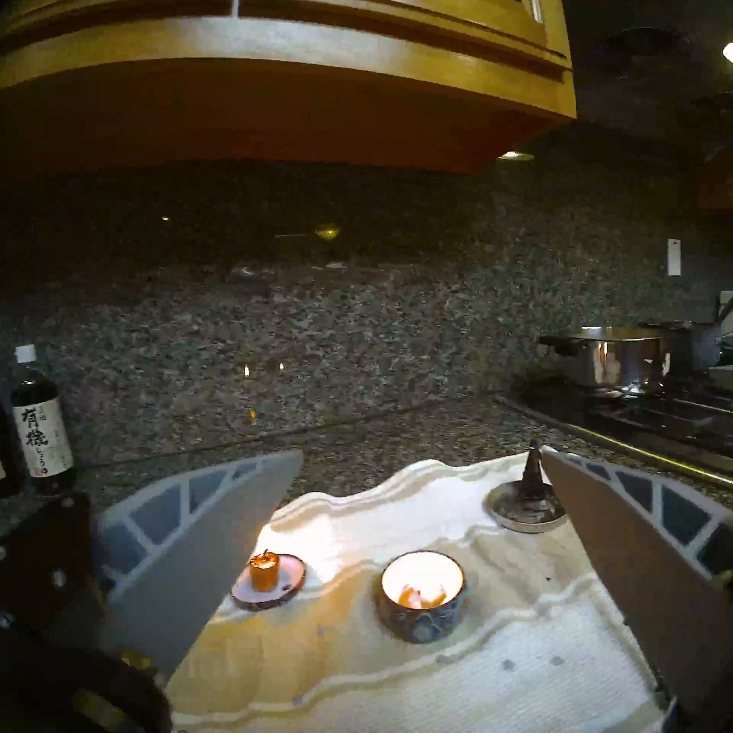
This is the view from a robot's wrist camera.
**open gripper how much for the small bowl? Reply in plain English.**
Something like 2.3 inches.

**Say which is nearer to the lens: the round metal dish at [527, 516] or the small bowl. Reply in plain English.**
The small bowl is nearer the lens.

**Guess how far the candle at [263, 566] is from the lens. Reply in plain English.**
Close to 10.5 inches.

